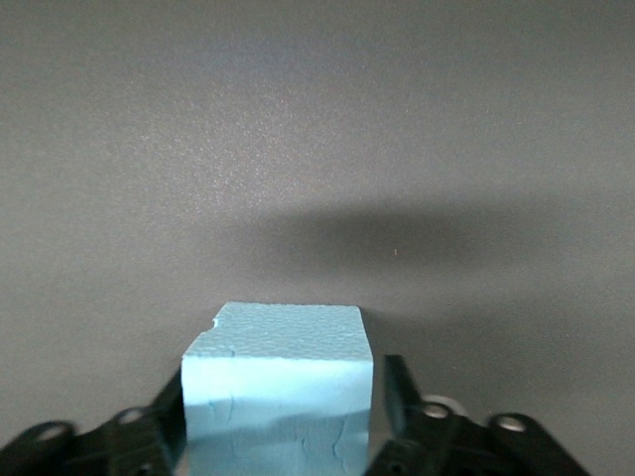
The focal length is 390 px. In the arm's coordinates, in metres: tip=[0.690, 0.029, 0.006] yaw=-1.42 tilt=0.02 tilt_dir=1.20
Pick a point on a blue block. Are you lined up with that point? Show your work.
Blue block: at (278, 388)
Where the gripper would land: (296, 387)
Error right in the image ~ -0.001 m
Error up in the image ~ 0.024 m
Image right, in the arm's axes = (cos(yaw), sin(yaw)) = (cos(-1.42), sin(-1.42)) = (0.150, -0.989)
Image up, in the arm's axes = (-sin(yaw), cos(yaw)) = (0.989, 0.150)
Move = error right * image right + error up * image up = -0.001 * (0.150, -0.989) + 0.024 * (0.989, 0.150) = (0.024, 0.005) m
New position = tip + move = (0.690, 0.029) + (0.024, 0.005) = (0.714, 0.034) m
Length of the move = sqrt(0.024**2 + 0.005**2) = 0.025 m
Lined up (within 0.02 m)? 0.025 >= 0.02, so no
